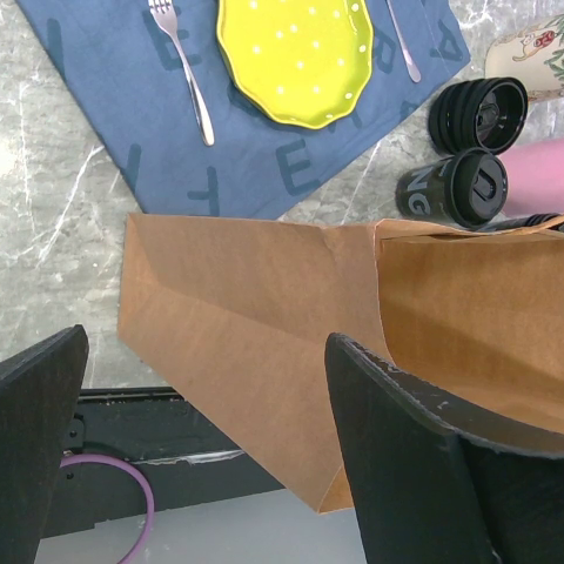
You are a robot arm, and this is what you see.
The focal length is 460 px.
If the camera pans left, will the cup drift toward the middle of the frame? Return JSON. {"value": "no"}
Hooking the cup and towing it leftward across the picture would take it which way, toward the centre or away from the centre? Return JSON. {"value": "toward the centre"}
